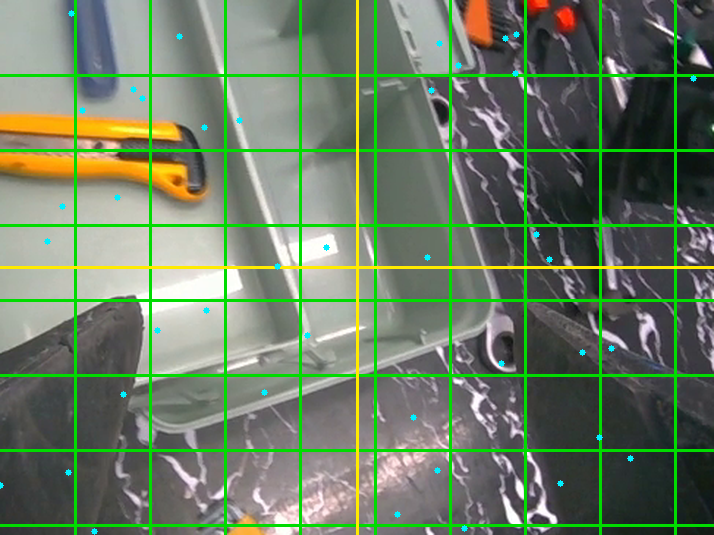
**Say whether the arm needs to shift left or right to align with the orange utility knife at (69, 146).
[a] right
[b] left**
b

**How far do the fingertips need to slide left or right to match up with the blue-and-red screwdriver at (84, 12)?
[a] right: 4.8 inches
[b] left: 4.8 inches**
b

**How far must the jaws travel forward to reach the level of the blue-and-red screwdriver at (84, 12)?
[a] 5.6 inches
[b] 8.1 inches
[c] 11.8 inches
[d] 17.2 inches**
b

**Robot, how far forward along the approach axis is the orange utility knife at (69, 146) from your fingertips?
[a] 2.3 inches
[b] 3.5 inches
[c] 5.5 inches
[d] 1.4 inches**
c

